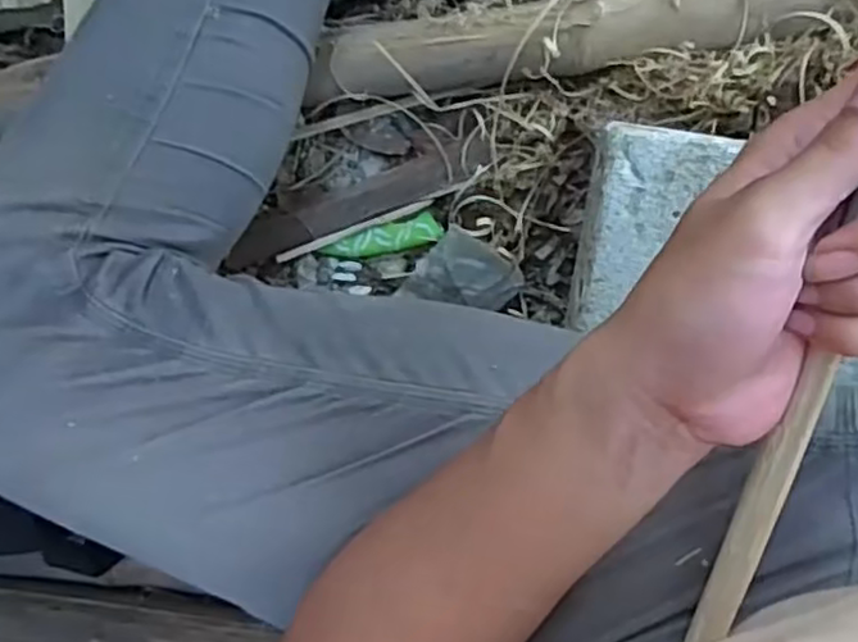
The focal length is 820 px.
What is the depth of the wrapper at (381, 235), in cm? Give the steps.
Edges: (322, 254), (435, 218)
Physical size ≈ 8.5 cm
Size in pixels = √((435 − 322)² + (254 − 218)²) = 119 px
Depth = focal length × physical size ÷ size in pixels = 820 × 8.5 ÷ 119 = 58.6 cm
